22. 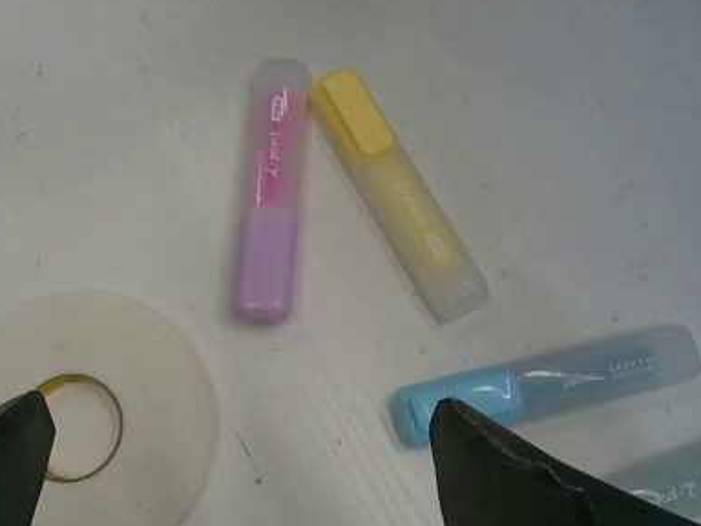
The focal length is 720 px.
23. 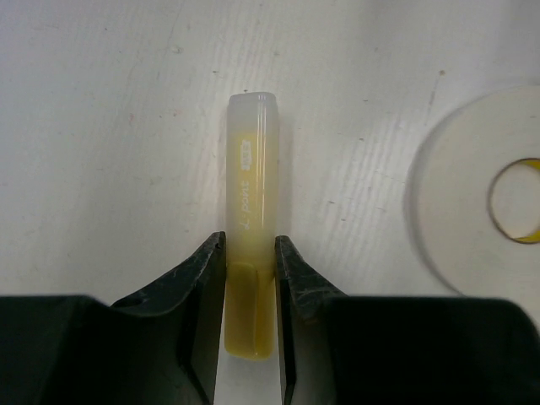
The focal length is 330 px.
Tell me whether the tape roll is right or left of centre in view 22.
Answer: left
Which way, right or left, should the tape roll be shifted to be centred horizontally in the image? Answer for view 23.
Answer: left
